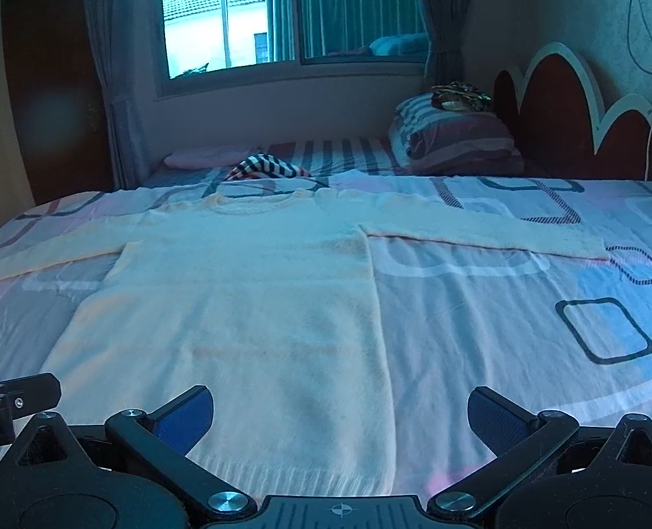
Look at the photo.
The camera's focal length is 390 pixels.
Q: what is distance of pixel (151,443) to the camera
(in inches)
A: 2.9
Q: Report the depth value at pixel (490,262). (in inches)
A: 18.8
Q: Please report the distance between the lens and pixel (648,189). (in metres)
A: 0.710
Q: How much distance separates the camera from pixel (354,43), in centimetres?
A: 208.2
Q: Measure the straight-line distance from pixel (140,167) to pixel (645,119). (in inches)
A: 97.2
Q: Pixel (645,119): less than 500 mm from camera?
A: nope
